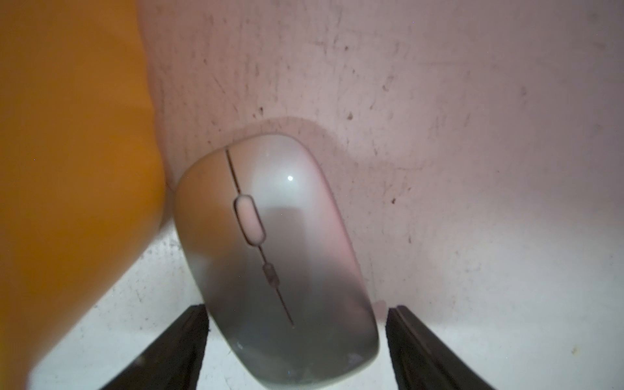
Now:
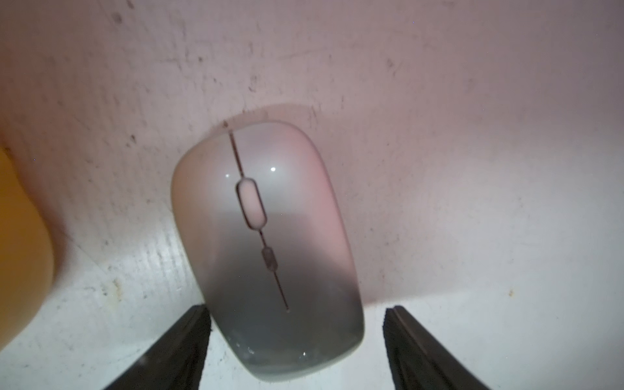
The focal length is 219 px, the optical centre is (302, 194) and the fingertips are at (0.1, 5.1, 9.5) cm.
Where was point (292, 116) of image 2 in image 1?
[414, 123]
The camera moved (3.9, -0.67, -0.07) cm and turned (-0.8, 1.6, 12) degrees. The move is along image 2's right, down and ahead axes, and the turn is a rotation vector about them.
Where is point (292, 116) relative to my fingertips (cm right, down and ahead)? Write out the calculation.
Same point in image 1: (414, 123)
Lens distortion: small
Without the rotation = (414, 123) rotated by (0.8, -1.6, -12) degrees = (390, 100)
Disparity in x = 390 - 292 = 98 px
Pixels from centre = 390 - 302 = 88 px
Depth = (focal length * move right - pixels from centre * move ahead) / disparity = (219 * 3.9 - 88 * (-0.07)) / 98 = (854.1 - (-6.16)) / 98 = 860.26 / 98 = 8.8 cm
Right of the camera: about -0.4 cm
Down from the camera: about -2.9 cm
Offset = (right, down, depth) - fingertips = (-0.4, -2.9, 8.8) - (0.1, 5.1, 9.5) = (-0.5, -8.0, -0.7) cm
Would the fingertips close on that exact spot? no
